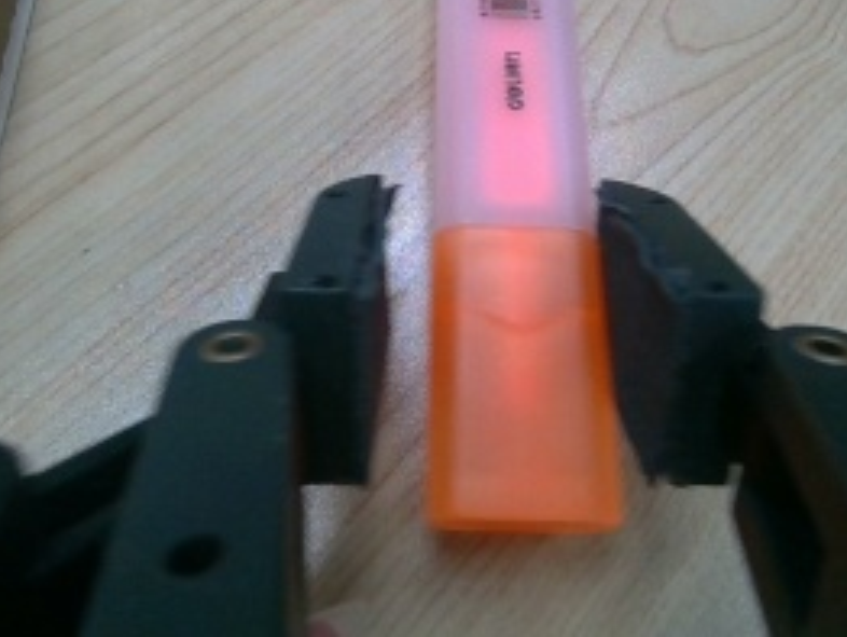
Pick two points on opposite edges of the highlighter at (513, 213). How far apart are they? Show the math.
Real size ≈ 2.4 cm
Edges: (434, 213), (593, 213)
Size in the image = 593 - 434 = 159 px
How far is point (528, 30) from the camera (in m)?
0.120
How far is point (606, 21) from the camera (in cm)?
14.4
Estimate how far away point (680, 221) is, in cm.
8.6
